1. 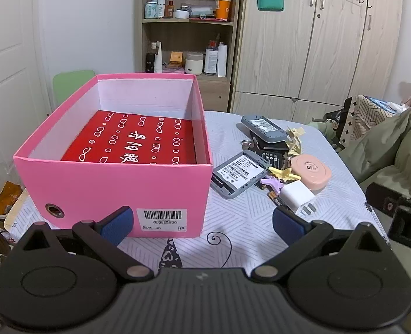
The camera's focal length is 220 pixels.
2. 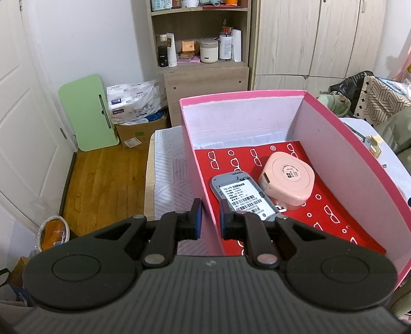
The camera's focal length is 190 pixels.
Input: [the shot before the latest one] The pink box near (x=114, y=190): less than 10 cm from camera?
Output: no
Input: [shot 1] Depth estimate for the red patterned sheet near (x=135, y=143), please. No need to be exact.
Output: 34 cm
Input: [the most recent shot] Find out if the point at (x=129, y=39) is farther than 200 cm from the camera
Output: no
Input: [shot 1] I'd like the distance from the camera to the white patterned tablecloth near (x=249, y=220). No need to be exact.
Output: 27 cm
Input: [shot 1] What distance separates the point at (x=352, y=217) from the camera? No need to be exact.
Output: 28 cm
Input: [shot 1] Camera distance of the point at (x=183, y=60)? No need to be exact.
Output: 116 cm
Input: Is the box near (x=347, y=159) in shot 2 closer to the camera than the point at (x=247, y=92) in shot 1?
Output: yes
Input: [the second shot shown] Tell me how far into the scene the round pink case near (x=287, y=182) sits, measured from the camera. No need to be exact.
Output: 23 cm
